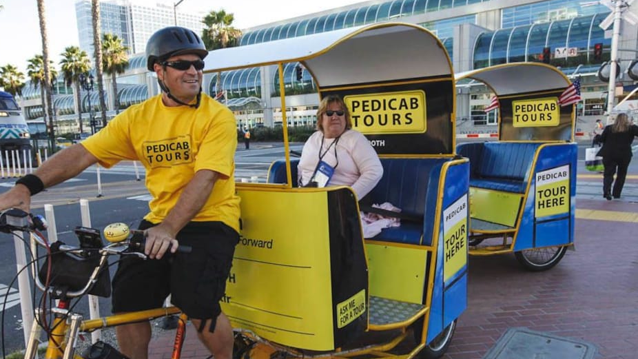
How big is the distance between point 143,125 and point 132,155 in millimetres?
235

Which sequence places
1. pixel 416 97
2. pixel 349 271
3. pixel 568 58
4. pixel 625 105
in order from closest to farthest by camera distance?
1. pixel 349 271
2. pixel 416 97
3. pixel 625 105
4. pixel 568 58

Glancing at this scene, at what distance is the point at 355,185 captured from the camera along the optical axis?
344cm

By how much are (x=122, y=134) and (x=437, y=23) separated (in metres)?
44.1

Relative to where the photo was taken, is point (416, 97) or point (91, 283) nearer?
point (91, 283)

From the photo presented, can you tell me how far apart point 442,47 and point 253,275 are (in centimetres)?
232

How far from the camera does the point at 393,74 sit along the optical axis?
405 centimetres

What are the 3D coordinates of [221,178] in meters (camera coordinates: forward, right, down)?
(2.09, -0.45, -0.01)

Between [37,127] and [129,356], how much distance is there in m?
42.3

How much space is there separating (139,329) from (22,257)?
1.22m

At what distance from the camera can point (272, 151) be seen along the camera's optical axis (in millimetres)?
21627

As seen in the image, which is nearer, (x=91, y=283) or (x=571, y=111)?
(x=91, y=283)

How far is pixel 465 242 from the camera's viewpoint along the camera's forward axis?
3604 millimetres

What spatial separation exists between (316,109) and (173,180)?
1.78 m

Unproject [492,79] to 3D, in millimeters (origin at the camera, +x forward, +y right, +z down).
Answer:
(6064, 2315, -1335)

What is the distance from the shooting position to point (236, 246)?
8.54 ft

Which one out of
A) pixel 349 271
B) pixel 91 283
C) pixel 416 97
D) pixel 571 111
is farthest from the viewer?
pixel 571 111

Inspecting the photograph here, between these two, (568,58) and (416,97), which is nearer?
(416,97)

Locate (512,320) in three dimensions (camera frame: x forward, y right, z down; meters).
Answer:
(3.86, 1.65, 1.19)

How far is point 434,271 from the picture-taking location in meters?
3.10

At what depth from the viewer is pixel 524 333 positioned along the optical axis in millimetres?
3588

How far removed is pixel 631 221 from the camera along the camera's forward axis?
23.1 ft

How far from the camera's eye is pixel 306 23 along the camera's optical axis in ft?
155
